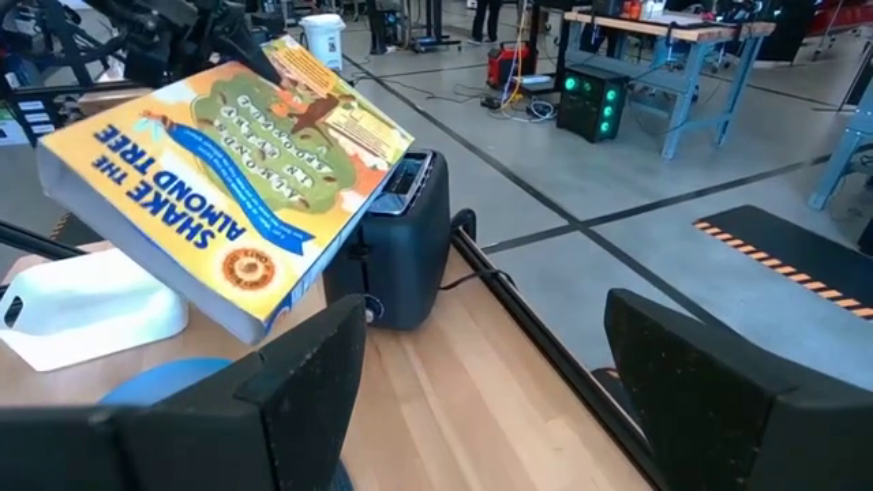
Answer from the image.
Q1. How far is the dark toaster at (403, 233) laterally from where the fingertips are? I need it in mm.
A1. Left by 48 millimeters.

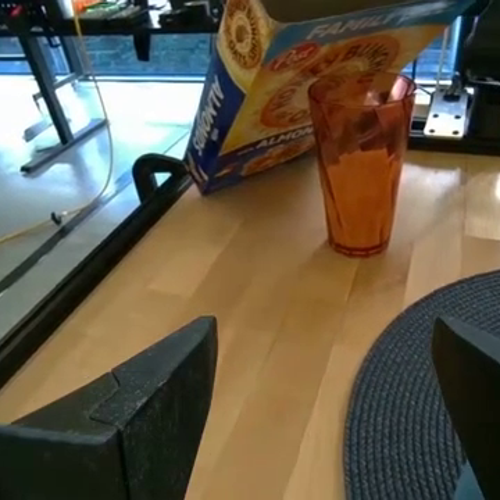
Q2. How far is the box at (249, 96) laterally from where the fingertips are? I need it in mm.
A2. Left by 40 millimeters.

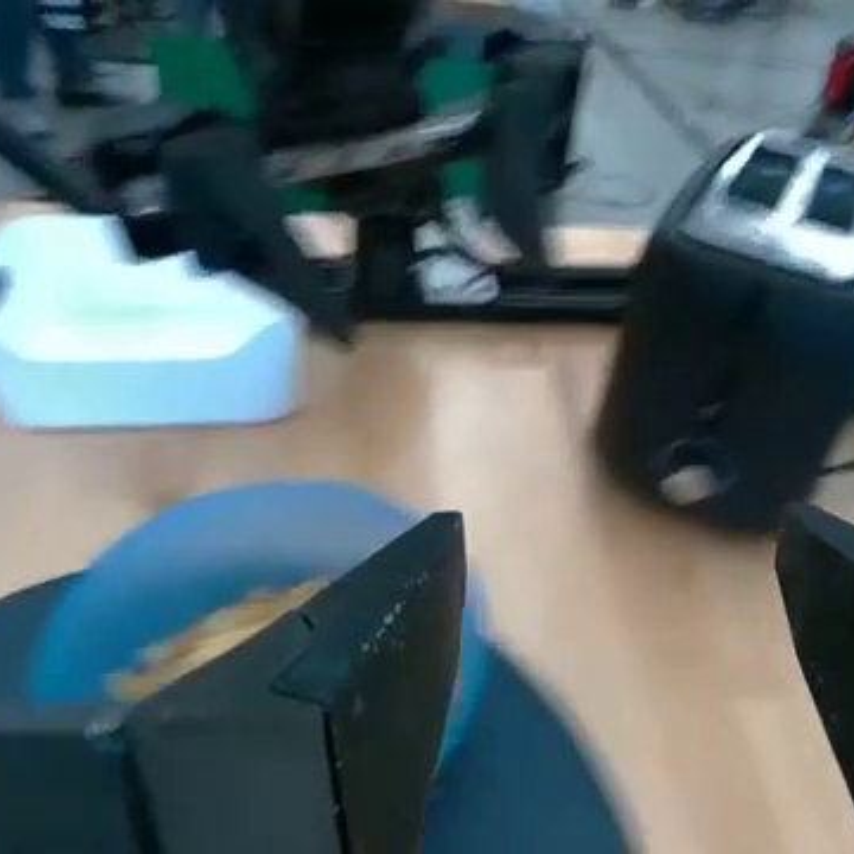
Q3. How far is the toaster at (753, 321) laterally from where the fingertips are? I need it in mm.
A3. Right by 101 millimeters.

